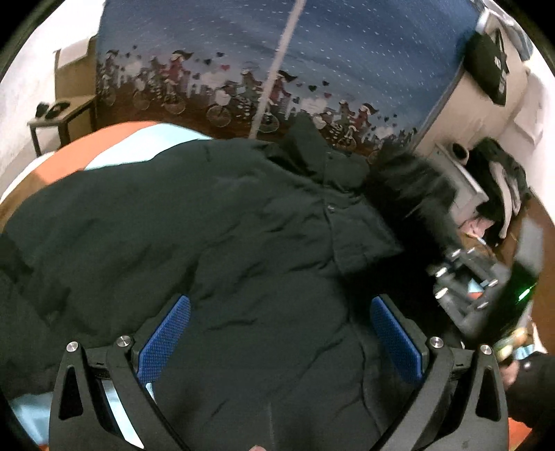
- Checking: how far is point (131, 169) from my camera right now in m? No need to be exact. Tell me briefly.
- About 0.20 m from the camera.
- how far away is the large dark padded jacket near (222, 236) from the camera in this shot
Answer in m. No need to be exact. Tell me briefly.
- Close to 0.23 m.
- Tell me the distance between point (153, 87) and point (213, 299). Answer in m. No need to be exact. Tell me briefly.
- Best guess: 0.82 m.
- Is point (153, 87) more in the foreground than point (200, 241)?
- no
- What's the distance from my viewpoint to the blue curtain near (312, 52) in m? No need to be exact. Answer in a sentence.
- The blue curtain near (312, 52) sits about 0.52 m away.
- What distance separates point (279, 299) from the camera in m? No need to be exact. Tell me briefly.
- 0.24 m or so.
